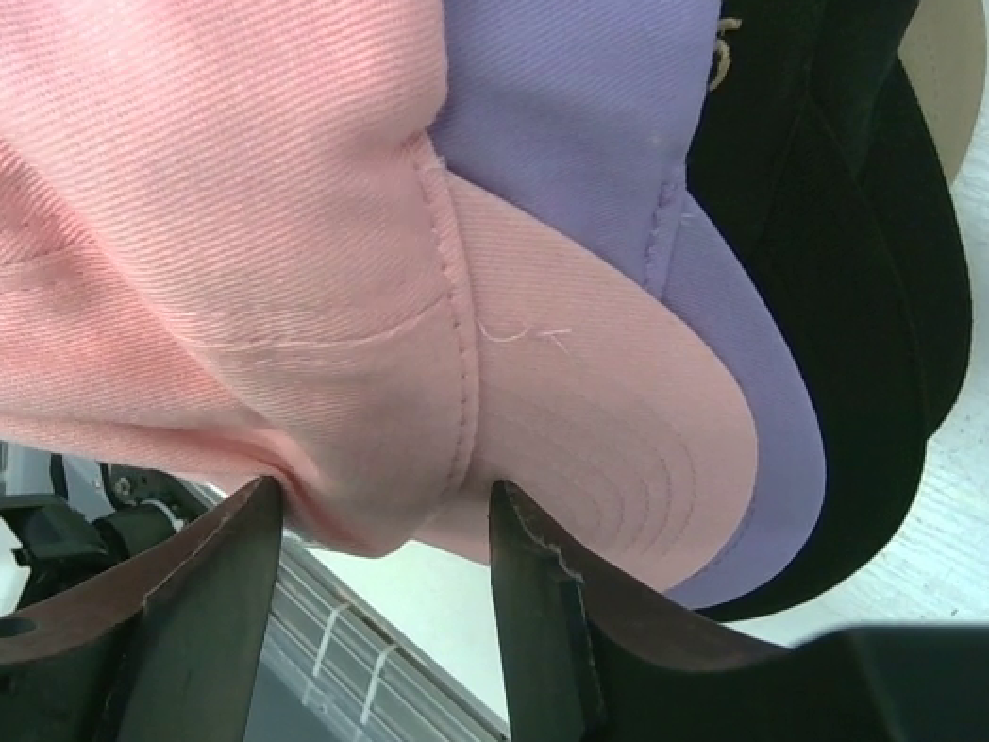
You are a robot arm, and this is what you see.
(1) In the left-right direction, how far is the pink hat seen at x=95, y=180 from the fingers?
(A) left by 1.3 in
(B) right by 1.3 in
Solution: A
